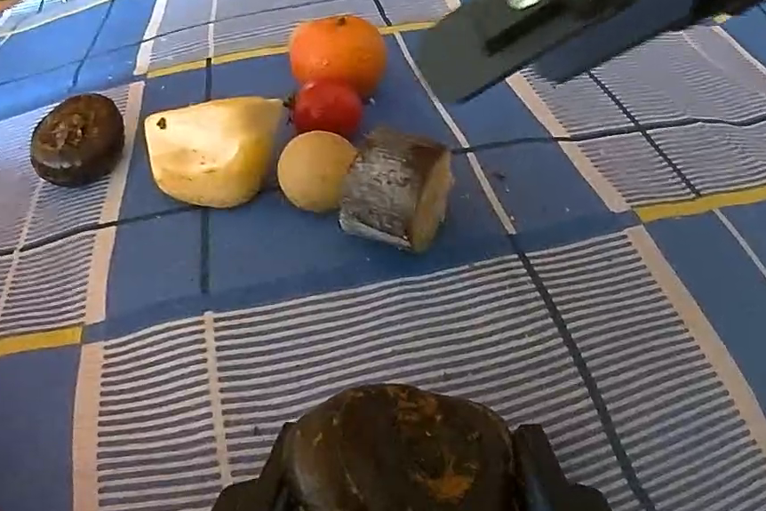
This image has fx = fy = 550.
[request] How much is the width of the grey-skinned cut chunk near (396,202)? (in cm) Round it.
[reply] 3
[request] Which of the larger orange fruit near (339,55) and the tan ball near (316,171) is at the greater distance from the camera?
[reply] larger orange fruit
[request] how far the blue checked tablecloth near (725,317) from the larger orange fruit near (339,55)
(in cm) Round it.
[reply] 17
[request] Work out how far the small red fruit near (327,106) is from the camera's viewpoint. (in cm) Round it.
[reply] 19
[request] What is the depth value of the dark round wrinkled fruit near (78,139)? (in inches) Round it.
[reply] 7
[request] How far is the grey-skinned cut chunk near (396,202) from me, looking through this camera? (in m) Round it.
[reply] 0.14
